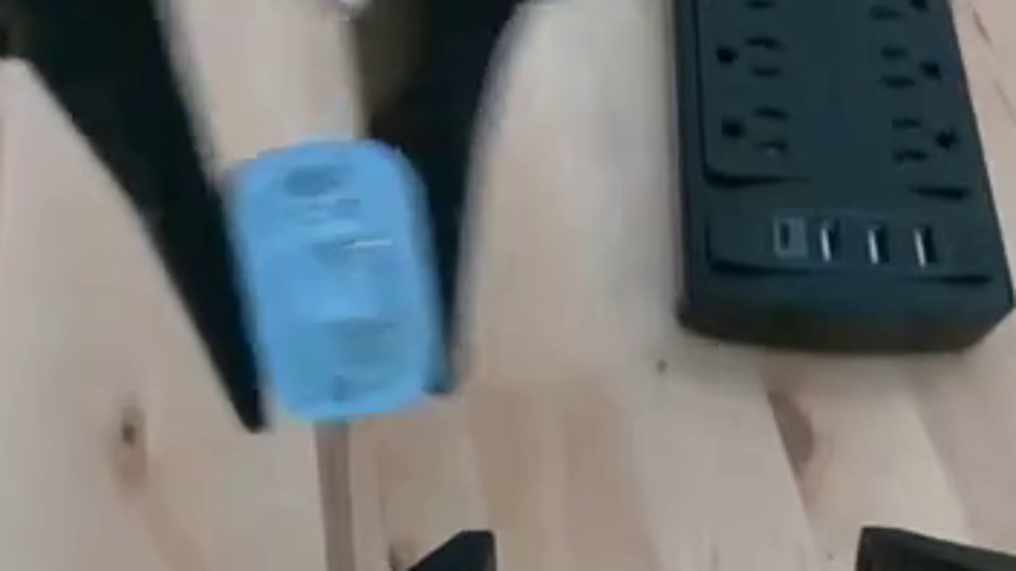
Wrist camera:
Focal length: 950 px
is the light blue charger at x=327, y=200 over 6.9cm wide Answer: no
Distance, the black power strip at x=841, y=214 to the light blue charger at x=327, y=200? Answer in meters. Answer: It's about 0.179m.
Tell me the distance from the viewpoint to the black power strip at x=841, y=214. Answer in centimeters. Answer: It's roughly 28.0cm from the lens.
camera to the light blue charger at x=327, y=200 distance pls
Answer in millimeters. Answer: About 147mm.
